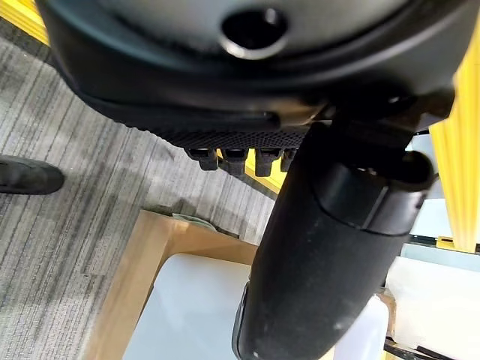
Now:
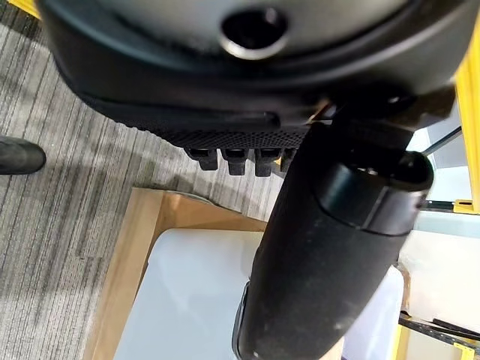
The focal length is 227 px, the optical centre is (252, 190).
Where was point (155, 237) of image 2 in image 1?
[162, 261]
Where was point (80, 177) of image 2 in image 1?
[93, 198]
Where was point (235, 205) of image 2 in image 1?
[233, 228]
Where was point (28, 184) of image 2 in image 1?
[44, 204]
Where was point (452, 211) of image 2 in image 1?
[435, 246]
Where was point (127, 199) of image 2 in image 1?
[134, 221]
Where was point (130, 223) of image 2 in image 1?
[136, 244]
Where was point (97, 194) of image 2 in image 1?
[107, 215]
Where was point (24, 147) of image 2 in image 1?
[45, 170]
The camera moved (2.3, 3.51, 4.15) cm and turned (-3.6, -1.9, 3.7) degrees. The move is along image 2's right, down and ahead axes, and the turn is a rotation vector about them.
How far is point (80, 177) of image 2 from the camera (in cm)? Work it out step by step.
In image 1: (93, 198)
Lens distortion: small
Corrected for the turn = (93, 198) rotated by (3.6, 1.9, -3.7) degrees = (105, 193)
Disparity in x = 105 - 80 = 25 px
Pixels from centre = 105 - 252 = -147 px
Depth = (focal length * move right - pixels from centre * move ahead) / disparity = (227 * 2.3 - (-147) * 4.15) / 25 = (522.1 - (-610.05)) / 25 = 1132.15 / 25 = 45.3 cm
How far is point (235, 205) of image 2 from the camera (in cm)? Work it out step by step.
In image 1: (233, 228)
Lens distortion: small
Corrected for the turn = (233, 228) rotated by (3.6, 1.9, -3.7) degrees = (243, 214)
Disparity in y = 214 - 205 = 9 px, too small to triangulate
Depth by eye ≈ 74.2 cm
